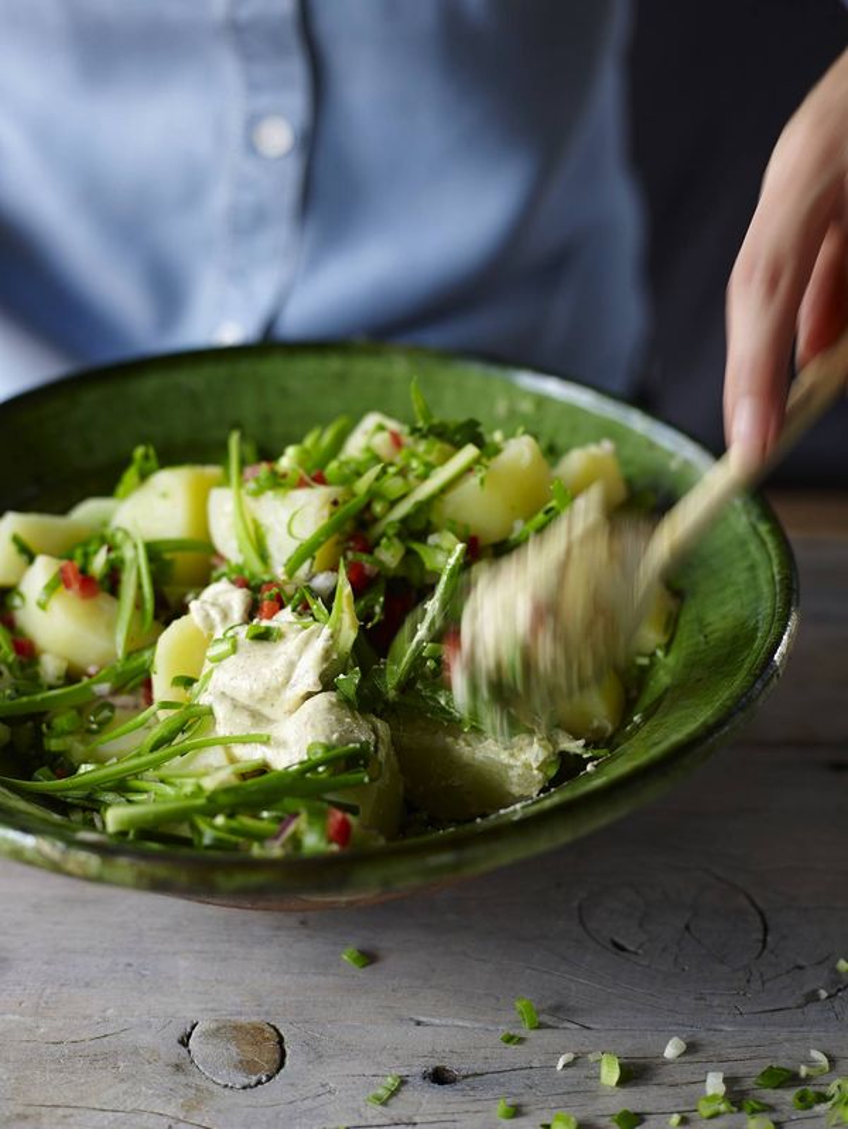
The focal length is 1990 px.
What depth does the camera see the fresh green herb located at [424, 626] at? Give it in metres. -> The camera is 0.549 metres from the fresh green herb located at [424, 626].
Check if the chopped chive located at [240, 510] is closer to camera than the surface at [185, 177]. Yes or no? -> yes
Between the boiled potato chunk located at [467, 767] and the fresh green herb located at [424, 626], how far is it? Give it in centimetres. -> They're about 4.1 centimetres apart.
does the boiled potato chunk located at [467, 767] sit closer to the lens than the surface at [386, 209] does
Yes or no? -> yes
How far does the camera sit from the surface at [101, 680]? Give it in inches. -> About 22.6 inches from the camera.
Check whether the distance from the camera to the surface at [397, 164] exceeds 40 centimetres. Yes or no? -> yes
